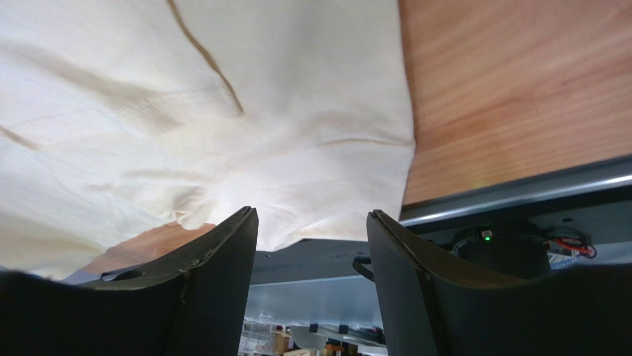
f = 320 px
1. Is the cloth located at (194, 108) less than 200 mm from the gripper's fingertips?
Yes
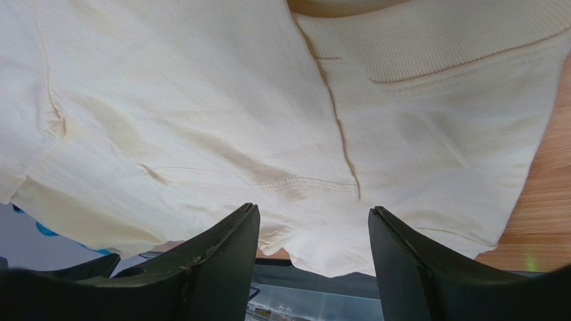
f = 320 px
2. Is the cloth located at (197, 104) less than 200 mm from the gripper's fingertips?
Yes
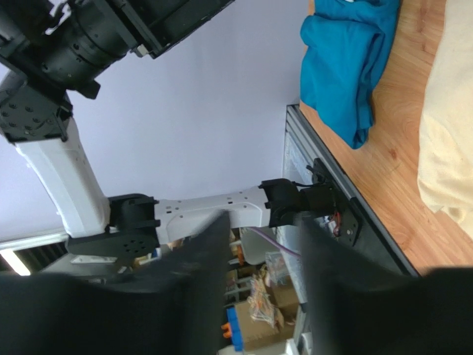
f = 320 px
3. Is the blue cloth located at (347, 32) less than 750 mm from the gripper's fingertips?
Yes
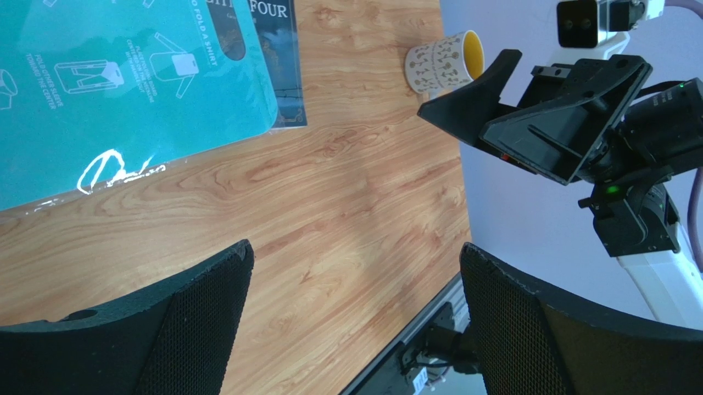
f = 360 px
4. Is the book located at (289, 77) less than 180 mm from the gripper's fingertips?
No
